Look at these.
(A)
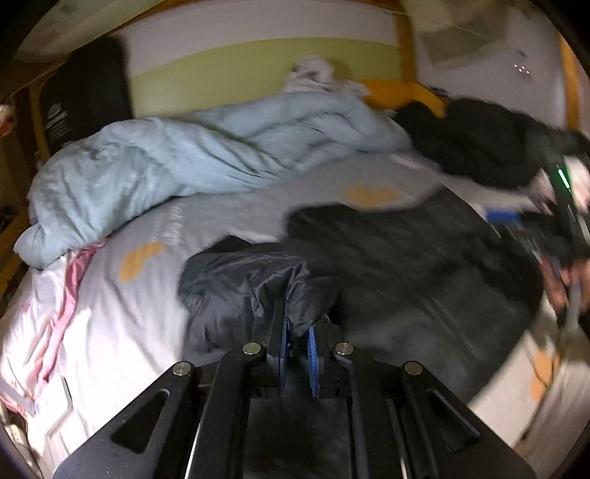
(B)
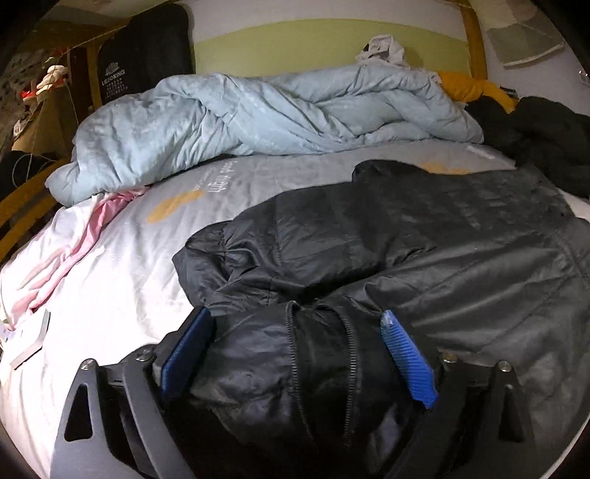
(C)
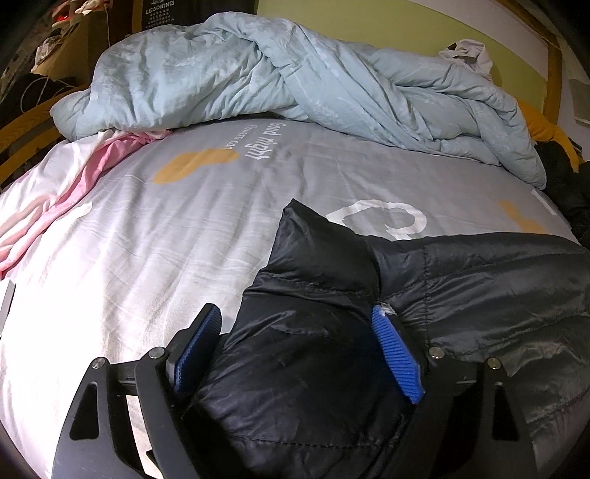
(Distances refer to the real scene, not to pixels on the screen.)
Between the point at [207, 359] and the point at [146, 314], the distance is 7.5 centimetres.
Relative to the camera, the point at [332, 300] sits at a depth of 11.3 centimetres.
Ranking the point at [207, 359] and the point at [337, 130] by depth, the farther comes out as the point at [337, 130].
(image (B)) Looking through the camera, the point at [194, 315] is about 9.8 centimetres away.
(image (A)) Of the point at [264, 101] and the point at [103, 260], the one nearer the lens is the point at [103, 260].
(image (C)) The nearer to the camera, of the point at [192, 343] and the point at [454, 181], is the point at [192, 343].
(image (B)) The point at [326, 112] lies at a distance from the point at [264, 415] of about 60.9 centimetres.
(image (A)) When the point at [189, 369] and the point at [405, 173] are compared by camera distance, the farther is the point at [405, 173].
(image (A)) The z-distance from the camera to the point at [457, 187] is 51.1 centimetres.
